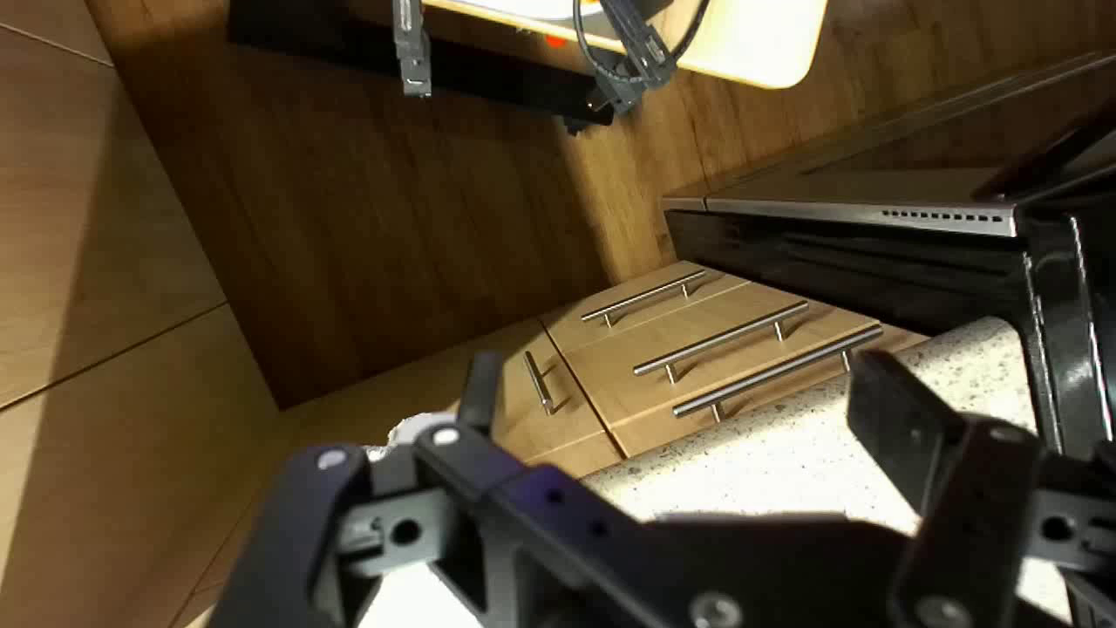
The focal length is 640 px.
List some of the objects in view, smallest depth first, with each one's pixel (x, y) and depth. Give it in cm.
1. black oven: [997, 198], 51.6 cm
2. wooden drawer cabinet: [636, 434], 59.1 cm
3. wooden drawer cabinet: [573, 439], 63.0 cm
4. light wooden cabinet: [573, 439], 63.0 cm
5. light wooden cabinet: [637, 412], 63.5 cm
6. wooden drawer cabinet: [604, 369], 79.2 cm
7. wooden drawer cabinet: [567, 330], 105.0 cm

